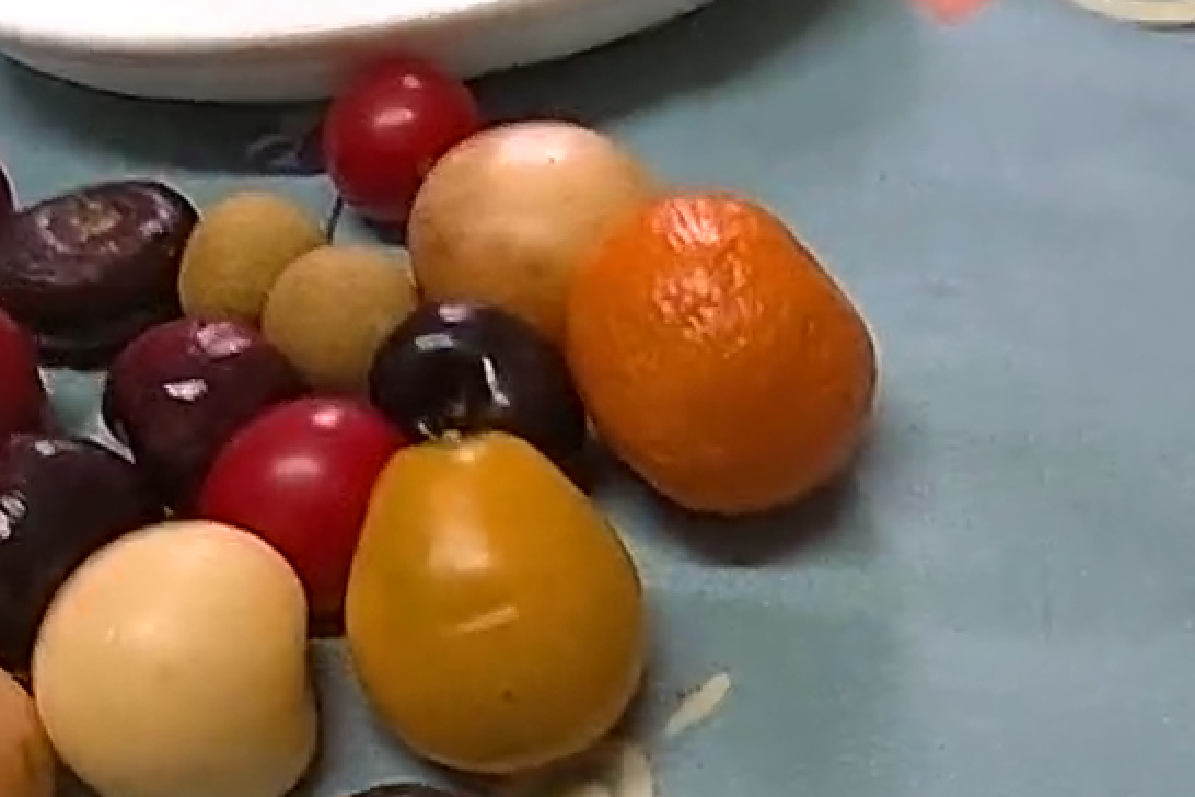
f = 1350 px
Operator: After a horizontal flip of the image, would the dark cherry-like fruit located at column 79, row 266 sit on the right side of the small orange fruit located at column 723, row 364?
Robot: yes
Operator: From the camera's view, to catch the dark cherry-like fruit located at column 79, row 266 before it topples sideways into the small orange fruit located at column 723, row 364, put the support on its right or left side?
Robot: right
